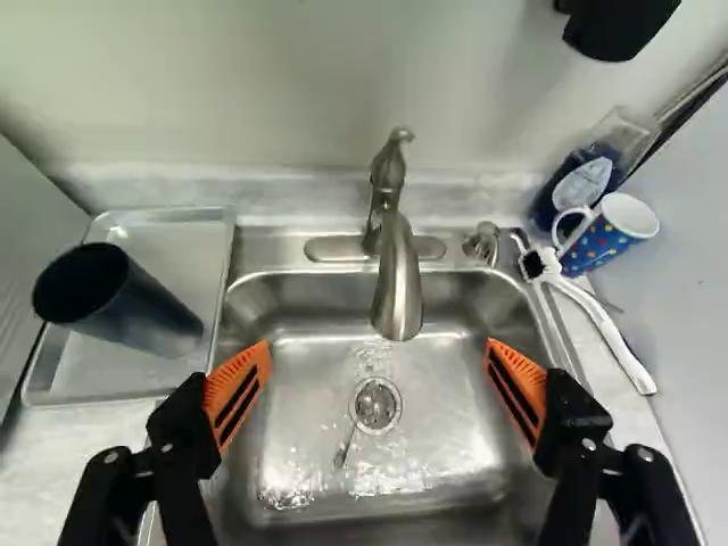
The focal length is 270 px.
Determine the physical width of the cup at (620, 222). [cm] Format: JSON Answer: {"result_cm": 8.8}
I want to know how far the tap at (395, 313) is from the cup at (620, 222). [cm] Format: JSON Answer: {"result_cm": 40.7}
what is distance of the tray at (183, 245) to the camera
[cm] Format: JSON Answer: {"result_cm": 47.0}
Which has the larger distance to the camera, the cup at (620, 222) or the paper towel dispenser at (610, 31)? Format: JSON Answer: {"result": "cup"}
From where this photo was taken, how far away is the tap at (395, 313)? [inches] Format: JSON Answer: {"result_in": 9.6}
